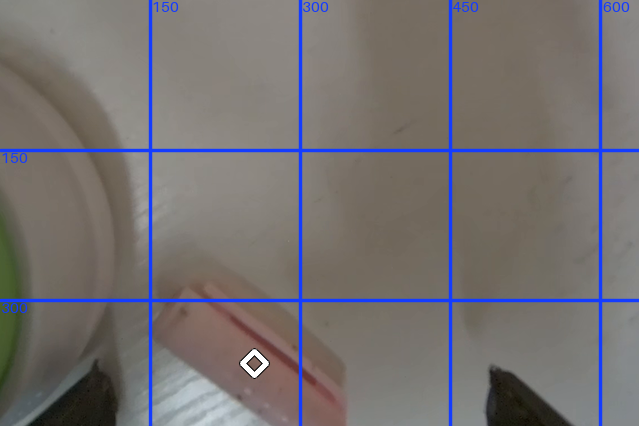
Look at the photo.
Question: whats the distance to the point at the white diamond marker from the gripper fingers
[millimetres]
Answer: 13

